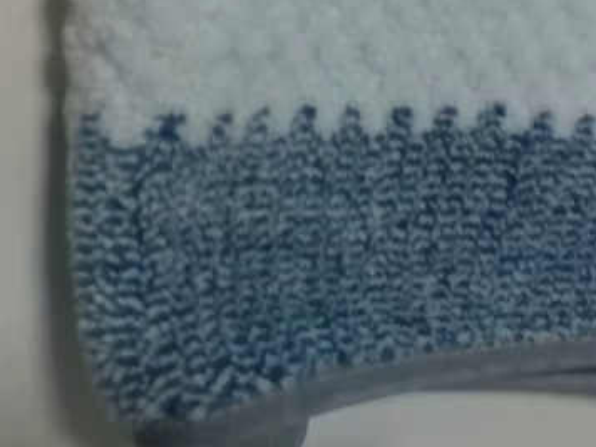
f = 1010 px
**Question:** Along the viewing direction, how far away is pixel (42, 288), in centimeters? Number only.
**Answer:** 16.2

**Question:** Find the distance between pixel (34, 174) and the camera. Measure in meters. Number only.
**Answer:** 0.157

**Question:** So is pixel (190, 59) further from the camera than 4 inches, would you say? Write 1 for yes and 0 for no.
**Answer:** 1

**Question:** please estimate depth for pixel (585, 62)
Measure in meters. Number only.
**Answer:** 0.170

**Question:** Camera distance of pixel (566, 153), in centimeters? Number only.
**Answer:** 17.4

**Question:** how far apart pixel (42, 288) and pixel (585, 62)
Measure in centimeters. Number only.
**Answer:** 9.7

